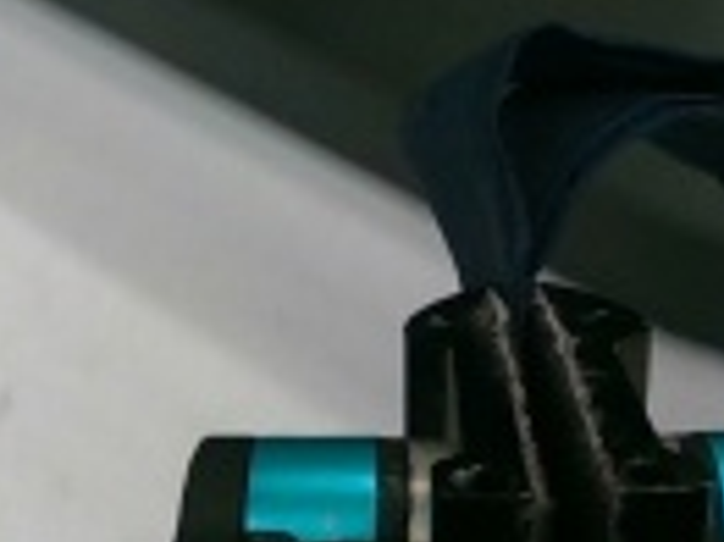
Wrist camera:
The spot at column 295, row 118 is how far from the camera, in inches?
8.5 in
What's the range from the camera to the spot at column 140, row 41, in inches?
9.2 in
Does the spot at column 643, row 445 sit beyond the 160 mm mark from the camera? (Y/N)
N
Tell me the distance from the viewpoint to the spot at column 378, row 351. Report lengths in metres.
0.196 m
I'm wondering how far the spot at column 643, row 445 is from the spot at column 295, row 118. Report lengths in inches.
5.5 in
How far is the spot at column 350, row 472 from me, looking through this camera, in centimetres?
8.8 cm
